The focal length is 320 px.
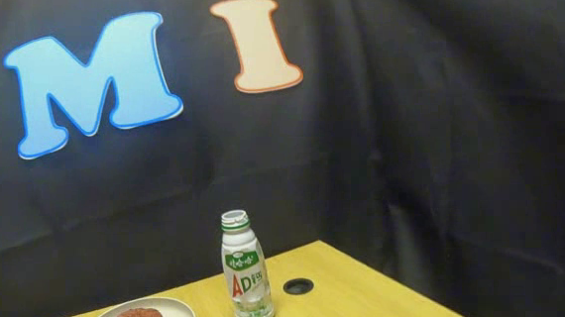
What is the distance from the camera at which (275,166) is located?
760 mm

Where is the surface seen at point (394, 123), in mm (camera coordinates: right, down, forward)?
(286, -116, 809)

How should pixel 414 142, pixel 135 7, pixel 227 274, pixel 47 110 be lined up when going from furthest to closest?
1. pixel 414 142
2. pixel 135 7
3. pixel 47 110
4. pixel 227 274

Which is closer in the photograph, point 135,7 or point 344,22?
point 135,7

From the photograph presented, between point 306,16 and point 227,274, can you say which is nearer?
point 227,274

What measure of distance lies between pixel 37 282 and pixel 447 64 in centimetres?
104.9

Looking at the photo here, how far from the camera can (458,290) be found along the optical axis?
2.131ft

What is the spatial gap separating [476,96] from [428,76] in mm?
135

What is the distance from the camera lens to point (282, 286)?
575 millimetres

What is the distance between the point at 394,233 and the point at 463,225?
25.0 cm

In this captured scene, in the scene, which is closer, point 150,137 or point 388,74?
point 150,137

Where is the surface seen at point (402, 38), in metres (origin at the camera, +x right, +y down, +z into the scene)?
(0.300, -0.364, 0.728)

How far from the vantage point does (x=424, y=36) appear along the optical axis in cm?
67.7

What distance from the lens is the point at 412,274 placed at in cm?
79.4

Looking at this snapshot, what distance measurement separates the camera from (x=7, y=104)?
0.494 meters

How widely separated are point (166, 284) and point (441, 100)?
78.8 cm

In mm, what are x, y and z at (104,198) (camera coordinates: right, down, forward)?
(-361, 78, 590)

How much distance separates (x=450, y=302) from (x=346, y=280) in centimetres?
35.3

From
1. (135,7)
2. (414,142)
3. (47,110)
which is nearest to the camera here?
(47,110)

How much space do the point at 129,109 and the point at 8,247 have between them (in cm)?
42.3

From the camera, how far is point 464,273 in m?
0.636

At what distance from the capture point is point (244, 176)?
727mm

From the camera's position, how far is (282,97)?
76.9 centimetres
